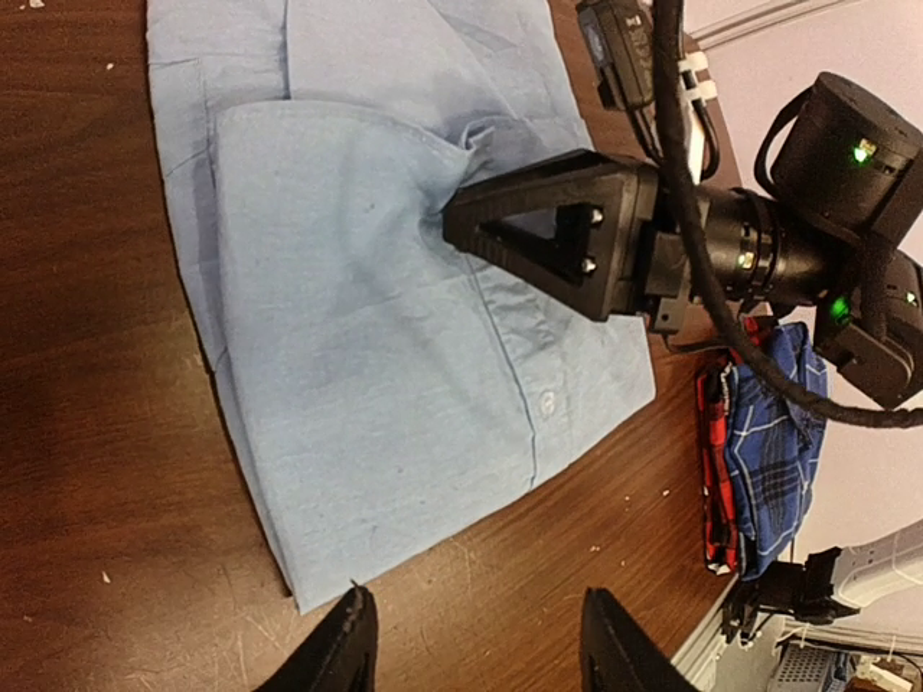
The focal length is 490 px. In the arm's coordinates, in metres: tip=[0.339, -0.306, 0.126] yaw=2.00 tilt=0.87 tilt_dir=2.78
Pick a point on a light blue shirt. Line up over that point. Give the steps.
Light blue shirt: pixel (405, 388)
Where the gripper would land: (302, 525)
Error right in the picture ~ 0.045 m
Error up in the picture ~ 0.057 m
Picture right, in the arm's axes = (cos(yaw), sin(yaw)) = (cos(2.00), sin(2.00)) = (-0.416, 0.909)
Picture up, in the arm's axes = (-sin(yaw), cos(yaw)) = (-0.909, -0.416)
Move = error right * picture right + error up * picture up = 0.045 * (-0.416, 0.909) + 0.057 * (-0.909, -0.416) = (-0.071, 0.017) m
New position = tip + move = (0.339, -0.306) + (-0.071, 0.017) = (0.268, -0.289) m
Length of the move = sqrt((-0.071)**2 + 0.017**2) = 0.073 m
Lined up before moving (within 0.02 m)? 0.073 >= 0.02, so no
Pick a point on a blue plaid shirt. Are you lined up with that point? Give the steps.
Blue plaid shirt: pixel (773, 438)
Where the gripper would land: (302, 525)
Error right in the picture ~ 0.428 m
Error up in the picture ~ 0.022 m
Picture right, in the arm's axes = (cos(yaw), sin(yaw)) = (cos(2.00), sin(2.00)) = (-0.416, 0.909)
Picture up, in the arm's axes = (-sin(yaw), cos(yaw)) = (-0.909, -0.416)
Move = error right * picture right + error up * picture up = 0.428 * (-0.416, 0.909) + 0.022 * (-0.909, -0.416) = (-0.198, 0.380) m
New position = tip + move = (0.339, -0.306) + (-0.198, 0.380) = (0.141, 0.074) m
Length of the move = sqrt((-0.198)**2 + 0.380**2) = 0.428 m
Lined up (within 0.02 m)? 0.428 >= 0.02, so no
